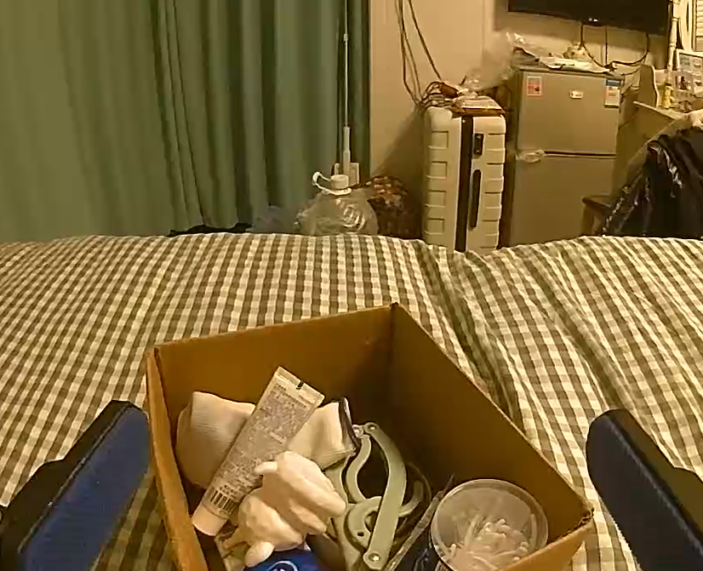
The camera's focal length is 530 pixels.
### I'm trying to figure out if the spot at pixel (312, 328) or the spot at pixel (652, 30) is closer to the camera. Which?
spot at pixel (312, 328)

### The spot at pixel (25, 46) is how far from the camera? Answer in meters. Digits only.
1.131

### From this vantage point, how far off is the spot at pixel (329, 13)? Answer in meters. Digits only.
1.970

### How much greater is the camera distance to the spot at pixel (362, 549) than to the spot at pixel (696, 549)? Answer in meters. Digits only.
0.208

